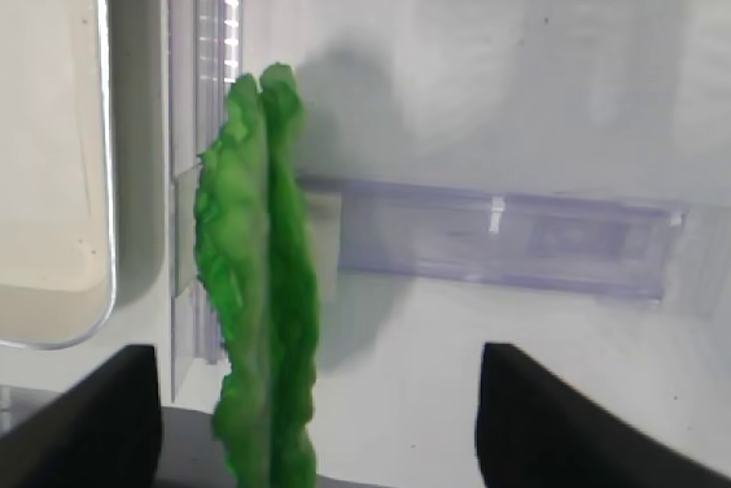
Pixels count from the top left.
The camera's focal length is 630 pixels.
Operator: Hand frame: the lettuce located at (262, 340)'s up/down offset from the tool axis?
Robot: up 10 mm
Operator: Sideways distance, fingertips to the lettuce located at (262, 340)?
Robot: left 10 mm
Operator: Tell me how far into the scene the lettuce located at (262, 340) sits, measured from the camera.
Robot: about 118 mm
